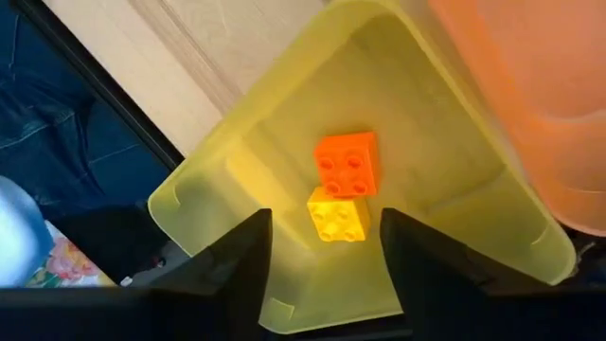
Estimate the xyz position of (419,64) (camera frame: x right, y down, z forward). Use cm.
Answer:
(5.7, -5.3, 15.1)

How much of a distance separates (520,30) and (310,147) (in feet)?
0.403

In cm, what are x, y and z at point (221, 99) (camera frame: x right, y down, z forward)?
(-5.8, -5.0, 21.5)

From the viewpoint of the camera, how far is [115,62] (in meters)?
0.235

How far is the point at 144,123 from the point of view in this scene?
10.27 inches

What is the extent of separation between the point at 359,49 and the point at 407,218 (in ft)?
0.329

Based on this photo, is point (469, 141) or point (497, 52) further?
point (469, 141)

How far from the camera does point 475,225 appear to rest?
0.166 metres

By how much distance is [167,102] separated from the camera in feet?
0.776

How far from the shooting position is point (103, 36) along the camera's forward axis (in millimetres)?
226

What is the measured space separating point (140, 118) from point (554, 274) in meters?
0.289

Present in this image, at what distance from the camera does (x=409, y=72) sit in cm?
15.5

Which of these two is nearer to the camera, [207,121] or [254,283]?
[254,283]

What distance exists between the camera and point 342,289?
214 mm

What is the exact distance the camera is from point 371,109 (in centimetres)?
17.3

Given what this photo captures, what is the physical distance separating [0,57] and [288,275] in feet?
1.616

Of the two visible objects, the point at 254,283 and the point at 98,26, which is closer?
the point at 254,283
